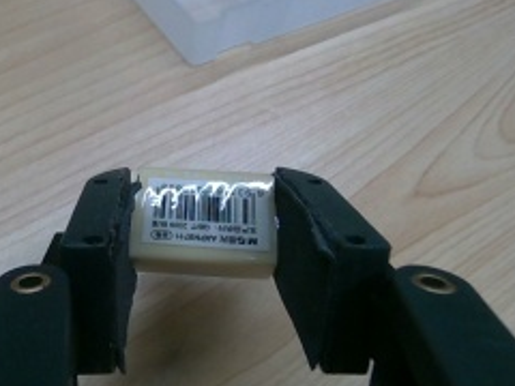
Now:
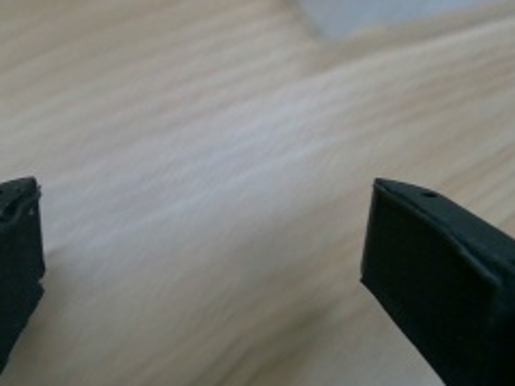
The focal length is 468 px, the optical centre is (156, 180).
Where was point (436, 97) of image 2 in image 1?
[291, 102]
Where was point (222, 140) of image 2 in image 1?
[94, 159]
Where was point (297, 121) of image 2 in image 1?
[162, 135]
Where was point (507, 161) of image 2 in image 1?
[352, 150]
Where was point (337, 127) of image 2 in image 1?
[199, 137]
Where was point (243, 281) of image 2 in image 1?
hidden
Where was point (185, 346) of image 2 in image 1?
hidden
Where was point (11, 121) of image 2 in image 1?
out of view
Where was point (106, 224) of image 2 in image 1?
out of view
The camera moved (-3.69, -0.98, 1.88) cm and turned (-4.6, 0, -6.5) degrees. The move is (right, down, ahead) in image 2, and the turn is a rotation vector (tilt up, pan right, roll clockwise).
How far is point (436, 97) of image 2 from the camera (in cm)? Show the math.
Same point in image 1: (291, 102)
Lens distortion: small
Without the rotation = (291, 102) rotated by (4.6, 0, 6.5) degrees = (303, 79)
Parallax in x = 303 - 436 = -133 px
Pixels from centre = 303 - 156 = 147 px
Depth = (focal length * move right - pixels from centre * move ahead) / parallax = (468 * (-3.69) - 147 * 1.88) / (-133) = (-1726.92 - 276.36) / (-133) = -2003.28 / (-133) = 15.1 cm
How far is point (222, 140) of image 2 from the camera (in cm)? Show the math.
Same point in image 1: (94, 159)
Lens distortion: small
Without the rotation = (94, 159) rotated by (4.6, 0, 6.5) degrees = (98, 114)
Parallax in x = 98 - 222 = -124 px
Pixels from centre = 98 - 156 = -58 px
Depth = (focal length * move right - pixels from centre * move ahead) / parallax = (468 * (-3.69) - (-58) * 1.88) / (-124) = (-1726.92 - (-109.04)) / (-124) = -1617.88 / (-124) = 13.0 cm
